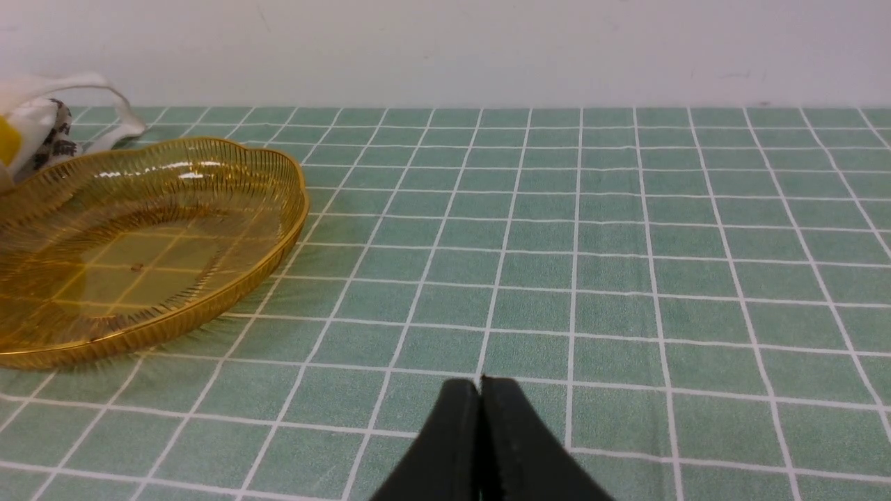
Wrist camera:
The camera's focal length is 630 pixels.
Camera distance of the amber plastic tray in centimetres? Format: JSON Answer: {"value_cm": 45.5}
